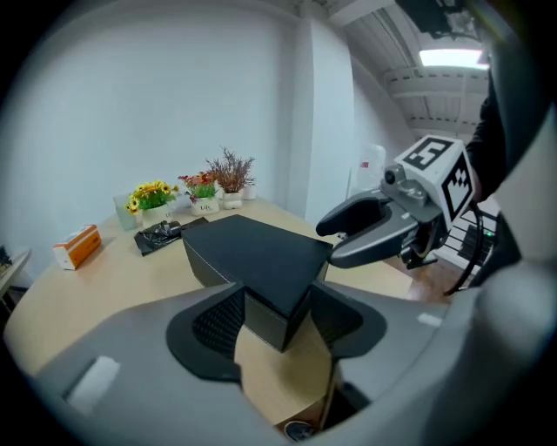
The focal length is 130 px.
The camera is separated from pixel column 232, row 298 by 71mm.
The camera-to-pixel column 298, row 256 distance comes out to 150mm.
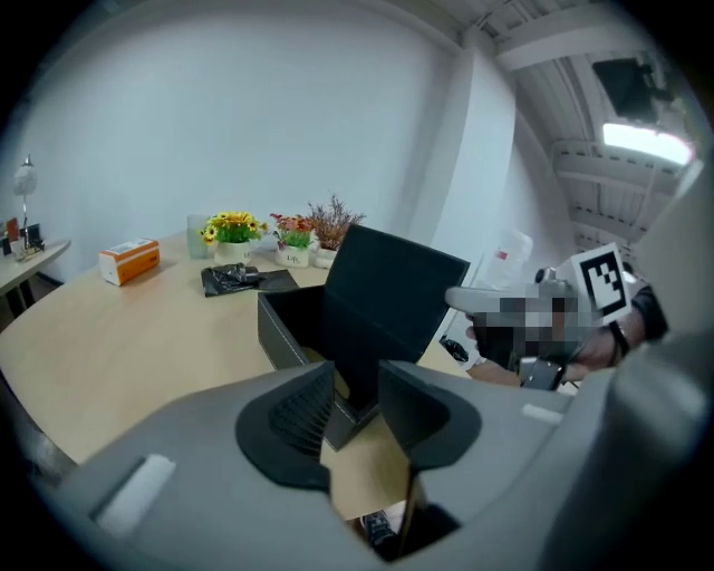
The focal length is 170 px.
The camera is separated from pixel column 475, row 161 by 741mm.
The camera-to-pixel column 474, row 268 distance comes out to 1041mm.
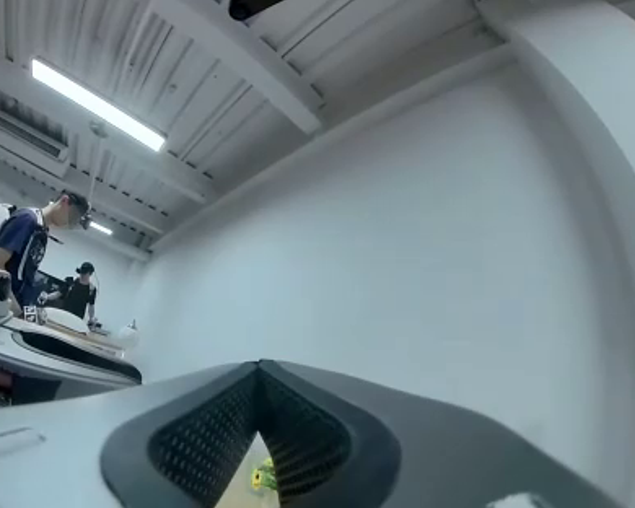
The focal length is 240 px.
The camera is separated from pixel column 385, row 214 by 1195mm.
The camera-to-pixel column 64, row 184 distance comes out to 2312mm.
